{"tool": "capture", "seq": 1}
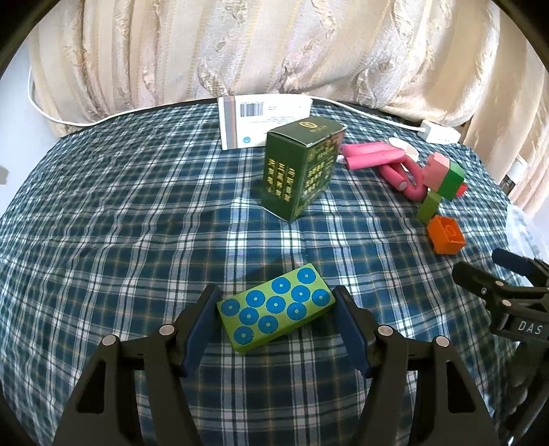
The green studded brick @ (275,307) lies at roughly 4.1 inches from the camera.
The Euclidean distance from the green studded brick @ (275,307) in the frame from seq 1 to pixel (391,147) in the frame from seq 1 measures 9.0 inches.
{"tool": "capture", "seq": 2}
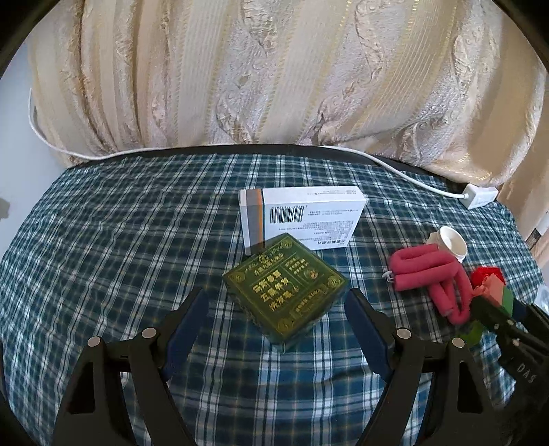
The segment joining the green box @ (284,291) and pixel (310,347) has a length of 1.9 inches.
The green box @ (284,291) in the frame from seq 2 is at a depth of 5.3 inches.
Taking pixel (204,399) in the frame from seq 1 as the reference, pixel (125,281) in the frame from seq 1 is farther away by 1.5 inches.
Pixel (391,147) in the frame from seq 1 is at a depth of 8.4 inches.
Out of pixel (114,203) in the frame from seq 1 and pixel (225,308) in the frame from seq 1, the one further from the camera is pixel (114,203) in the frame from seq 1.
